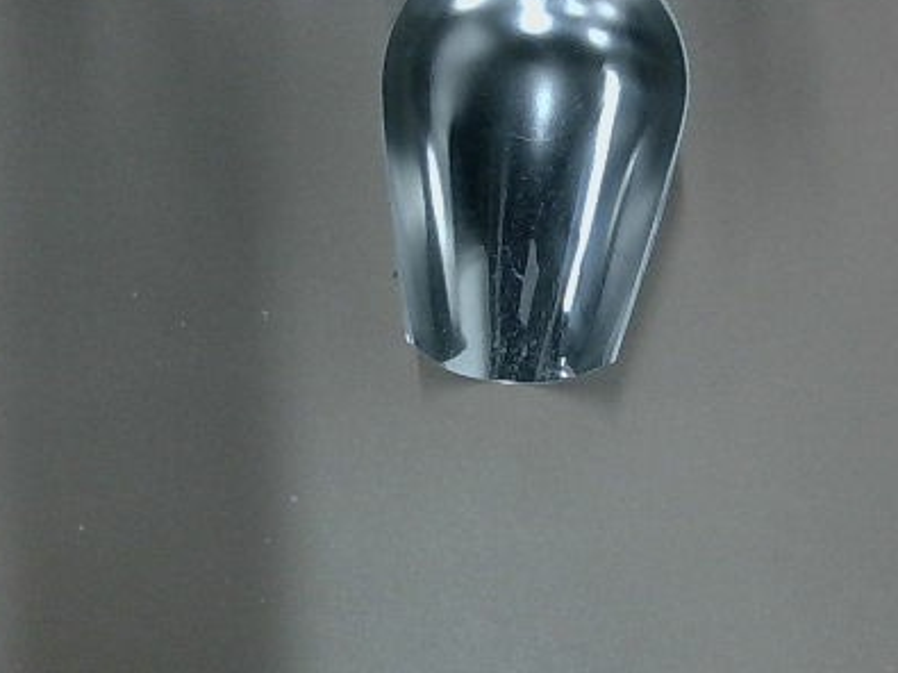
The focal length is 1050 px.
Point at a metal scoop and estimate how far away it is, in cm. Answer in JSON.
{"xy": [535, 82], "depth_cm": 32.9}
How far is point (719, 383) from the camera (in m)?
0.370
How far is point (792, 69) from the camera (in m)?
0.375
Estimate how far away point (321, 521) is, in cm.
35.7
